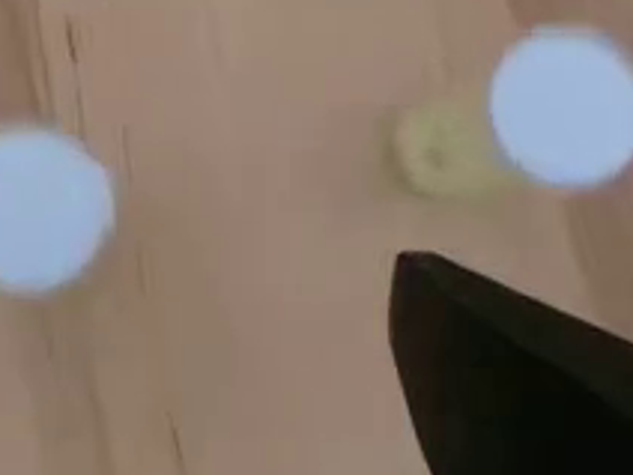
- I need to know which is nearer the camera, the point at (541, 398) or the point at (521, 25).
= point at (541, 398)
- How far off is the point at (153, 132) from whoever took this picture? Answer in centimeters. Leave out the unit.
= 21.4
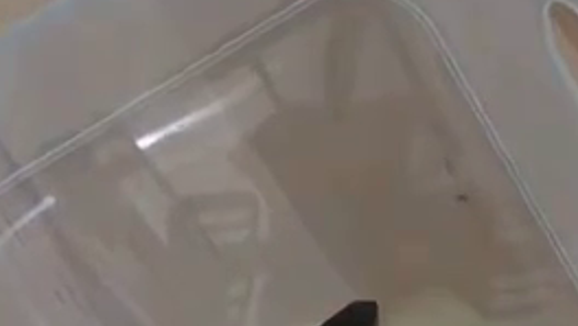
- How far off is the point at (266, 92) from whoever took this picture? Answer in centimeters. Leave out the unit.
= 16.6
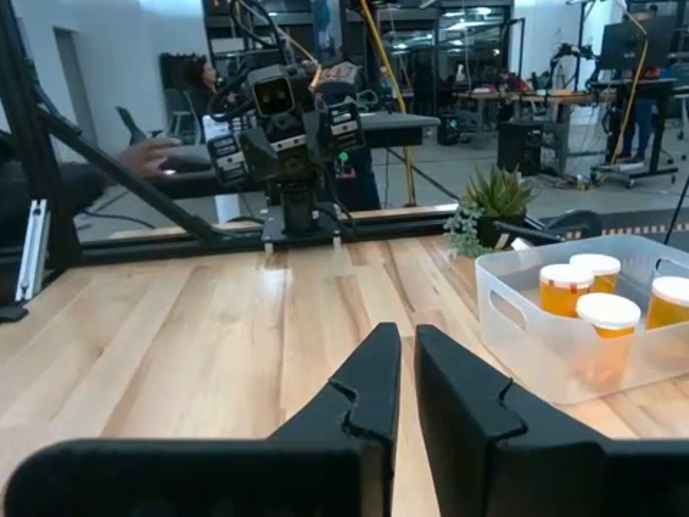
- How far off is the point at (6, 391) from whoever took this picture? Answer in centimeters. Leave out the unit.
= 42.9
